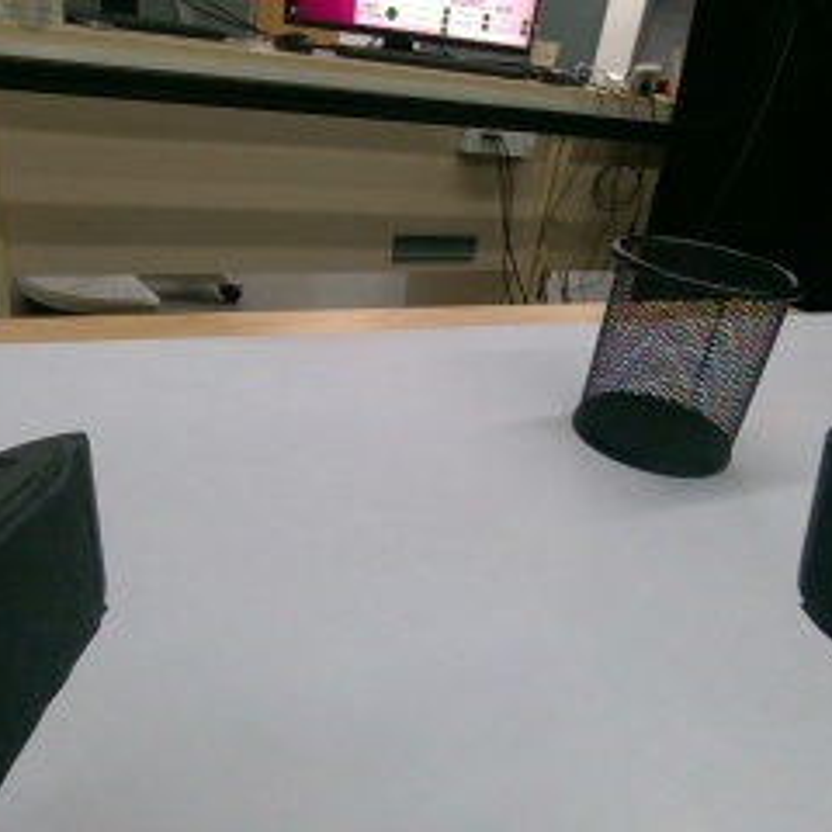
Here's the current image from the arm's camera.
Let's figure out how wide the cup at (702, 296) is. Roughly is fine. 8 centimeters
